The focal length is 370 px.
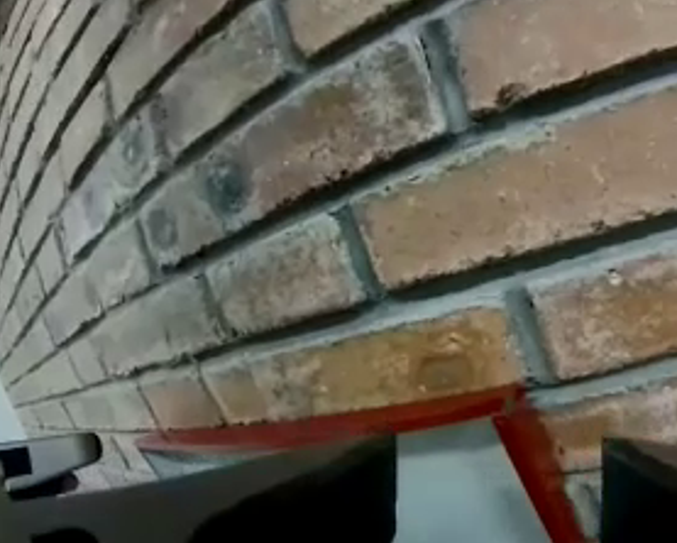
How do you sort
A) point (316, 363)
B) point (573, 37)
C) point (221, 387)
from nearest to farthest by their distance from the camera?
point (573, 37) → point (316, 363) → point (221, 387)

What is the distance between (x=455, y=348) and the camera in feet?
0.530

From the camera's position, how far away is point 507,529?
182 mm

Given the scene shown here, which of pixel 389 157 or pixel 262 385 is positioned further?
pixel 262 385

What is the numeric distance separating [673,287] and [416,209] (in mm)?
111

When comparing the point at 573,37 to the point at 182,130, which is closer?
the point at 573,37

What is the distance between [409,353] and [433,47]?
136mm

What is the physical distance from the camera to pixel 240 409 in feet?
0.885

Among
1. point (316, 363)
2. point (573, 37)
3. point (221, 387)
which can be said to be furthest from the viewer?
point (221, 387)

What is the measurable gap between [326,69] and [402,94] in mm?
41

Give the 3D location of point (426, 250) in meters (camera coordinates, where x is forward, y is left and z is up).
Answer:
(0.156, -0.037, 0.009)

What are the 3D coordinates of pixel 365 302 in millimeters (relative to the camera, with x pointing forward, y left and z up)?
(182, -12, -15)

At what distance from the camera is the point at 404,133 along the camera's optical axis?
0.147 meters

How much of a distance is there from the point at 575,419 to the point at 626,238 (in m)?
0.089

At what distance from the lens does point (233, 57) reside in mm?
192

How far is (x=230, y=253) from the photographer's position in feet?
0.744

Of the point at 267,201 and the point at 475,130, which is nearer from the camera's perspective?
the point at 475,130

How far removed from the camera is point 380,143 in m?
0.155

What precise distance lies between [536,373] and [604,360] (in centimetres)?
3.1

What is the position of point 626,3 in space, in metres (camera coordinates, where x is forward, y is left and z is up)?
(0.083, -0.091, 0.098)

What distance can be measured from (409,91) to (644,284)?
12.4cm

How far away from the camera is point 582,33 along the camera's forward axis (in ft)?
0.315

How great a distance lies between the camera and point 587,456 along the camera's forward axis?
0.460 ft
